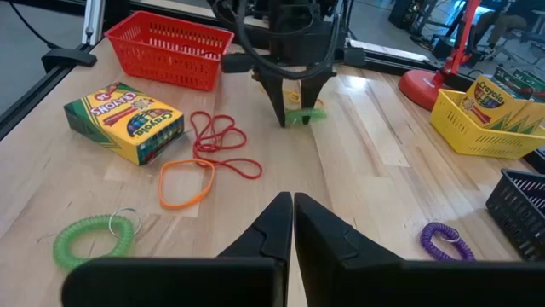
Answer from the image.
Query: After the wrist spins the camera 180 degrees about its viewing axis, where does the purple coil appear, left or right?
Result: Left
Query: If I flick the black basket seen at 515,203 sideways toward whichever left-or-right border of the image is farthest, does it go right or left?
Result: Left
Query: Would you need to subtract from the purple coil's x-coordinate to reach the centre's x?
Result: Yes
